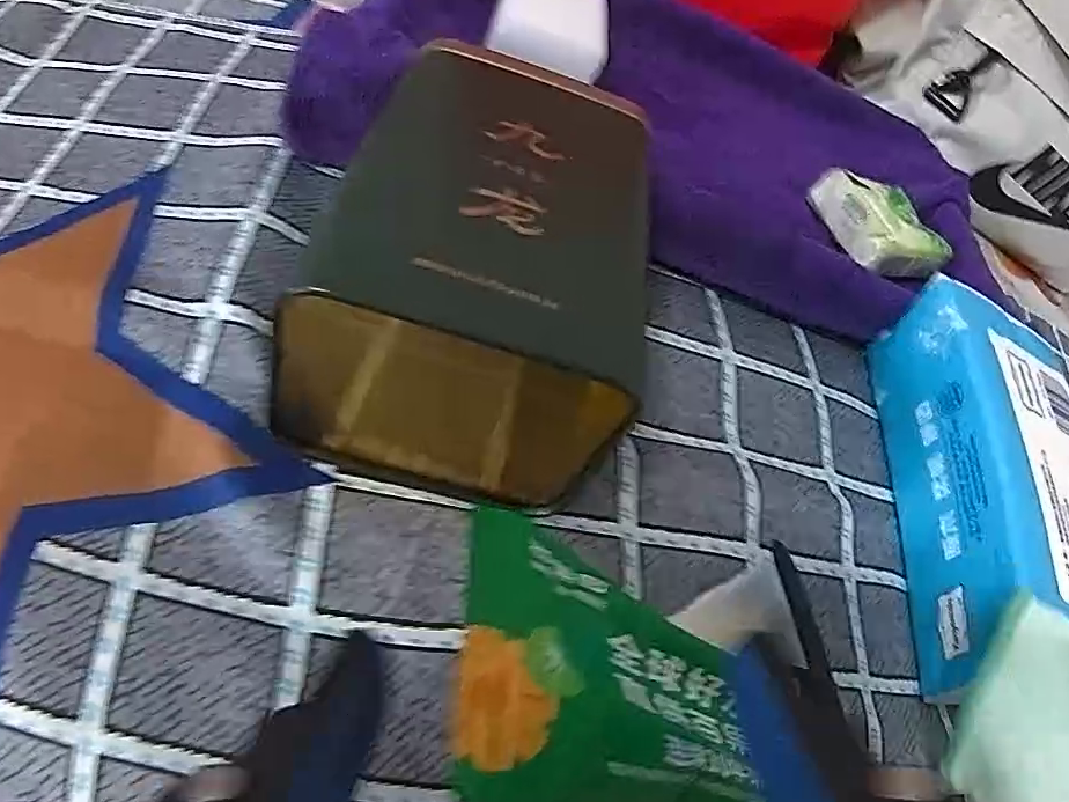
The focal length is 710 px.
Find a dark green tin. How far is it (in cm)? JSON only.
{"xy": [477, 274], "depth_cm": 14.2}
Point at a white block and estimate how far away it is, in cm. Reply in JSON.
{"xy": [547, 20], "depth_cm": 27.3}
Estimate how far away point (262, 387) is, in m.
0.18
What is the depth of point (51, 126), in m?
0.19
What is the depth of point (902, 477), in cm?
25.2
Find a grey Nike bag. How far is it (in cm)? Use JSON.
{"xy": [1010, 123], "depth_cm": 37.4}
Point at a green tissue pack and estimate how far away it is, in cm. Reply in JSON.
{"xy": [604, 700], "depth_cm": 10.5}
